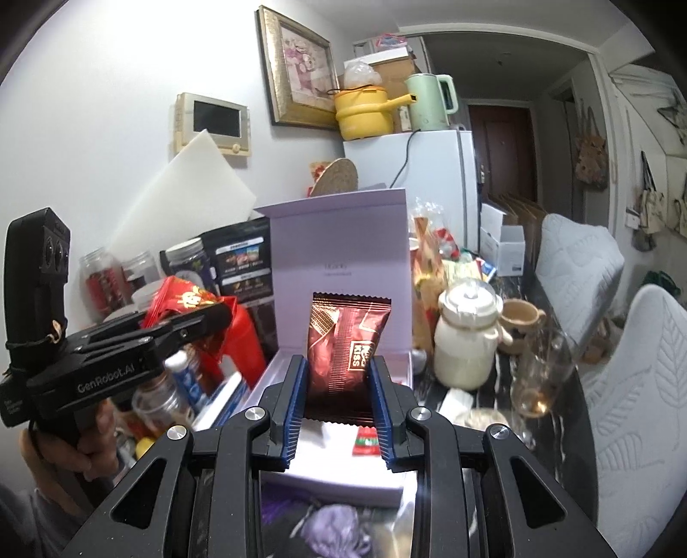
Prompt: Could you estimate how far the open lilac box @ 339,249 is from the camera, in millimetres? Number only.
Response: 399

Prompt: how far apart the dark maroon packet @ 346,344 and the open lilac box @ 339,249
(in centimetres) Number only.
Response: 29.4

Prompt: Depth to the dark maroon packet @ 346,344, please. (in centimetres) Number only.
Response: 11.9

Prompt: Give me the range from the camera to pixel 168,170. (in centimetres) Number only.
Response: 41.9

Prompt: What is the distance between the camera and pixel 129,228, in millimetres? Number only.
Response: 365

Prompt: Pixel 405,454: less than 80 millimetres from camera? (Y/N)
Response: Y

